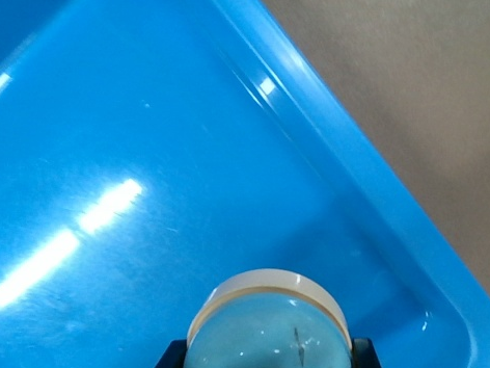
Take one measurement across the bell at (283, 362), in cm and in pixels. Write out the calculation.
True size: about 5.5 cm
Opposite edges: (184, 362), (352, 362)
Apparent size = 352 - 184 = 168 px
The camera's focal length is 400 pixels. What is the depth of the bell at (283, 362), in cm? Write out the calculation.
Depth = focal length * true size / apparent size = 400 * 5.5 / 168 = 13.1 cm
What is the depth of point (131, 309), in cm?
19.3
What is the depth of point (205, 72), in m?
0.170
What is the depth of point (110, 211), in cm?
18.4
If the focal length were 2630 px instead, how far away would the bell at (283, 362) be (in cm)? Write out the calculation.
Depth = focal length * true size / apparent size = 2630 * 5.5 / 168 = 86.1 cm
